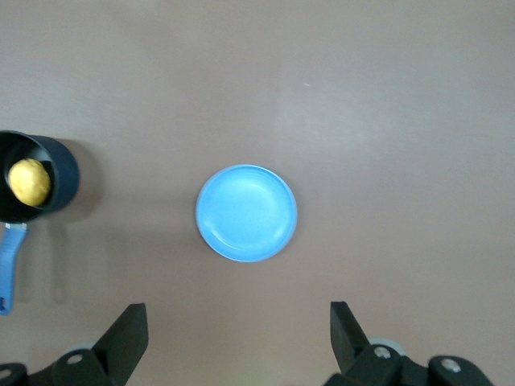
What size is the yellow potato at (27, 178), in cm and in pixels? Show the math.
Real size ≈ 8.8 cm
Opposite edges: (18, 161), (41, 203)
Apparent size = √((41 - 18)² + (203 - 161)²) = 48 px
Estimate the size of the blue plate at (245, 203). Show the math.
Real size ≈ 20.0 cm
Opposite edges: (196, 213), (296, 213)
Apparent size = 296 - 196 = 100 px
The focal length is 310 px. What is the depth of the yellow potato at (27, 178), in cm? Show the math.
Depth = focal length × real size / apparent size = 310 × 8.8 / 48 = 56.8 cm
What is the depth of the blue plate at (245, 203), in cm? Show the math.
Depth = focal length × real size / apparent size = 310 × 20.0 / 100 = 62.0 cm
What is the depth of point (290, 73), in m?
0.608
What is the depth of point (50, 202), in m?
0.636
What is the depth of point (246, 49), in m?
0.604
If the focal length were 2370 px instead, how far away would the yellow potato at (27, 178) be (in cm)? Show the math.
Depth = focal length × real size / apparent size = 2370 × 8.8 / 48 = 434.5 cm
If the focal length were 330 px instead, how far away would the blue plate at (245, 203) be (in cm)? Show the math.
Depth = focal length × real size / apparent size = 330 × 20.0 / 100 = 66.0 cm
